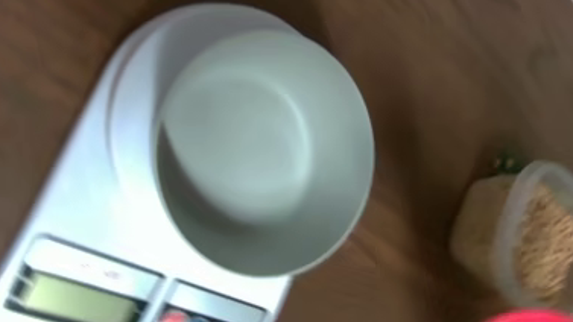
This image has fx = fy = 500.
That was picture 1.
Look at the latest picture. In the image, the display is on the left.
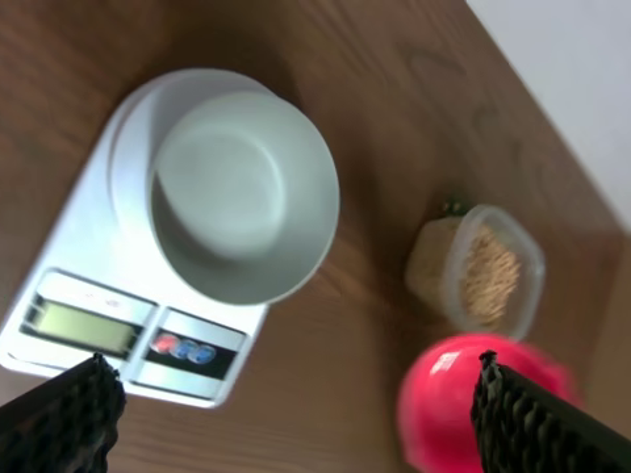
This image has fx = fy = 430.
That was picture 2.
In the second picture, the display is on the left.
